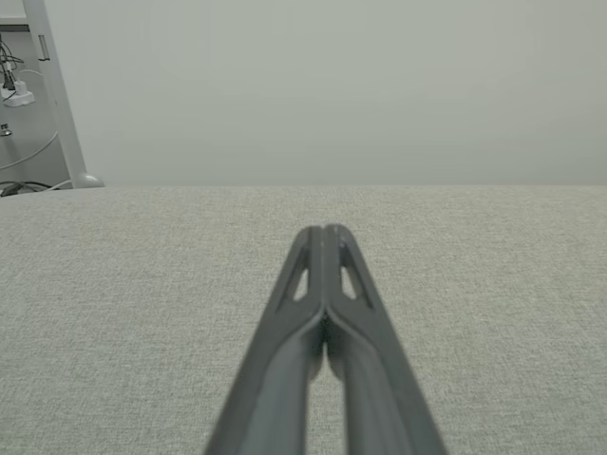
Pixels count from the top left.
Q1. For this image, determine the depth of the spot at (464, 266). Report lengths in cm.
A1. 34.8

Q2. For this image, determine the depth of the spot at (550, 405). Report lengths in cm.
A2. 25.2

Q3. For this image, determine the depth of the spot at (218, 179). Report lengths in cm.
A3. 72.9

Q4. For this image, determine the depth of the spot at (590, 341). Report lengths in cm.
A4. 28.8

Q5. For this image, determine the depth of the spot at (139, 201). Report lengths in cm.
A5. 44.4

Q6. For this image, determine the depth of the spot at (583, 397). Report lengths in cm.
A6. 25.6

